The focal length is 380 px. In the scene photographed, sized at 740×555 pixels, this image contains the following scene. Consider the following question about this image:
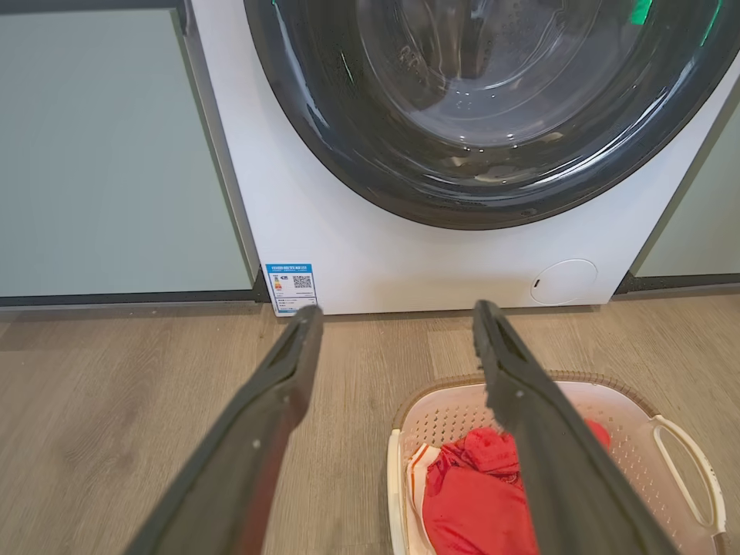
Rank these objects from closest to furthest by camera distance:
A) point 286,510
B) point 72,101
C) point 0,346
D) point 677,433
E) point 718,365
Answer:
1. point 677,433
2. point 72,101
3. point 286,510
4. point 718,365
5. point 0,346

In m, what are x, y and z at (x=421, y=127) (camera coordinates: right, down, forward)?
(0.060, -0.175, 0.433)

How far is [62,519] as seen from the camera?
48.2 centimetres

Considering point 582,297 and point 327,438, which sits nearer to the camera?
point 327,438

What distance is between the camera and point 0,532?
18.62 inches

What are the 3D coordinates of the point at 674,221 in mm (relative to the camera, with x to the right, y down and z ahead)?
(485, -89, 549)

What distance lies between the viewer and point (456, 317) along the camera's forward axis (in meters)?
0.681

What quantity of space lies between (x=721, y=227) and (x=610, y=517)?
0.764m

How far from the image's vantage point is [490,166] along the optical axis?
0.444 meters

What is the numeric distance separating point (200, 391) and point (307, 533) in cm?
26.8

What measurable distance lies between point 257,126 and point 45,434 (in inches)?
20.93

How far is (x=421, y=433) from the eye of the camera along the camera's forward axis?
1.513 ft

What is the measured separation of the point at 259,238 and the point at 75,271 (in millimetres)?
294

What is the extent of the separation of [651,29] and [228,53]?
426 mm

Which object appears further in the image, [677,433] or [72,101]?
[72,101]

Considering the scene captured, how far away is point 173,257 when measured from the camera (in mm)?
579

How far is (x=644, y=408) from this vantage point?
39.0 cm

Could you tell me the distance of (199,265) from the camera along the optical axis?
1.941 feet

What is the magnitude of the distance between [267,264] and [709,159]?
657mm

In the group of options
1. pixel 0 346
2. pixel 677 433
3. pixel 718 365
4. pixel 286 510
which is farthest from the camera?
pixel 0 346

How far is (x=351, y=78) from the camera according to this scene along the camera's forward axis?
0.389 meters

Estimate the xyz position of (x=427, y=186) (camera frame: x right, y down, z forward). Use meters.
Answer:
(0.070, -0.111, 0.452)

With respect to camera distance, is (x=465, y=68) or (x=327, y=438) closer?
(x=465, y=68)
